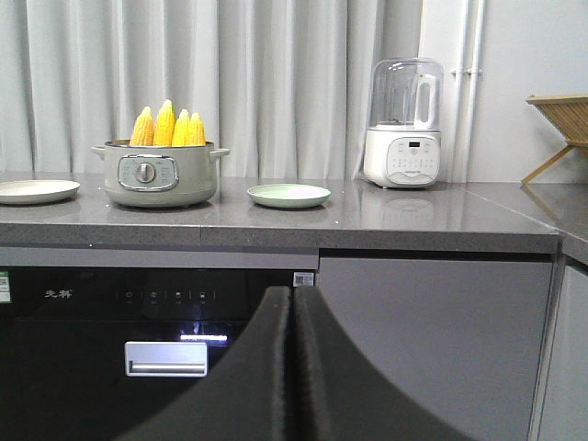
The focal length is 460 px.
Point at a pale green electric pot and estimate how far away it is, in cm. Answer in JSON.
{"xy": [157, 175], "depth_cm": 91.8}
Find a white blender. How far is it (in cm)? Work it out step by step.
Location: (401, 123)
Edge pixels: (399, 188), (402, 59)
Size in the image = √((402 − 399)² + (188 − 59)²) = 129 px
True size ≈ 36.1 cm
Depth = focal length × true size / size in the image = 460 × 36.1 / 129 = 128.7 cm
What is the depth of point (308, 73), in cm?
142.7
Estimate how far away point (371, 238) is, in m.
0.866
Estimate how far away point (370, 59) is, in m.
1.398
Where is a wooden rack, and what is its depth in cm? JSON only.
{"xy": [562, 119], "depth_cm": 132.5}
